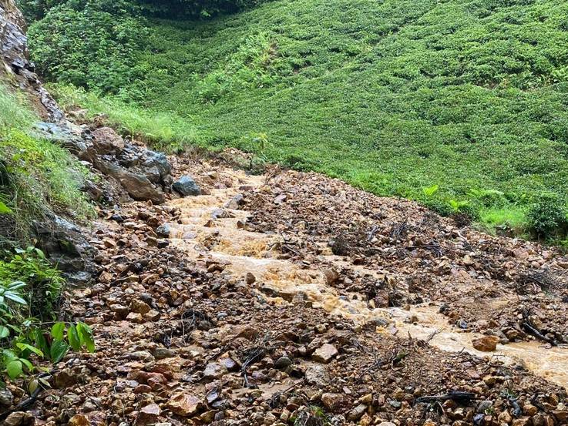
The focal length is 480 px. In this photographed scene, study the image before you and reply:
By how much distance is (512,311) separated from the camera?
4.57m

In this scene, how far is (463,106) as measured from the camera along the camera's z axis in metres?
15.4

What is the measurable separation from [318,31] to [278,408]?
23165 millimetres

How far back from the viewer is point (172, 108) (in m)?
19.3

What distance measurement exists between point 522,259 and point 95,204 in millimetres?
5924

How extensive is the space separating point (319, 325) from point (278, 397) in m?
0.96

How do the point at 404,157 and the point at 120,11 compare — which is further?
the point at 120,11

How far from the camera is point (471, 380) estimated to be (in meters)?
2.97

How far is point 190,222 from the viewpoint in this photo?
696 centimetres

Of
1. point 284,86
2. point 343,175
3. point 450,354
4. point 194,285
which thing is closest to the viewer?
point 450,354

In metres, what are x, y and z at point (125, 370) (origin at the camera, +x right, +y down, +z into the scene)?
(-0.99, 0.99, 2.98)

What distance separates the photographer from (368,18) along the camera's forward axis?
77.6 ft

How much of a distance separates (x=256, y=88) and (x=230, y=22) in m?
8.26

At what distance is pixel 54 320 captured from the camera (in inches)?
132

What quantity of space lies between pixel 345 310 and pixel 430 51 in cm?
1737

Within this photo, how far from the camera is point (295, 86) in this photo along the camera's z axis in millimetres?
19500

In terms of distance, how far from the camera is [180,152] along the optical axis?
11865 millimetres

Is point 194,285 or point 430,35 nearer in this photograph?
point 194,285

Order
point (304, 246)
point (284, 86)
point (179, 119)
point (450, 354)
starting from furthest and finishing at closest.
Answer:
1. point (284, 86)
2. point (179, 119)
3. point (304, 246)
4. point (450, 354)

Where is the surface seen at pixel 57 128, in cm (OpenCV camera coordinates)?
(-323, -121, 678)

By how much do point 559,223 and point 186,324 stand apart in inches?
299

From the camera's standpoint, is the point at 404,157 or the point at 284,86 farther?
the point at 284,86

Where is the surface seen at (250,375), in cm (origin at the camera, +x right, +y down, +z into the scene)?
(-22, 106, 311)
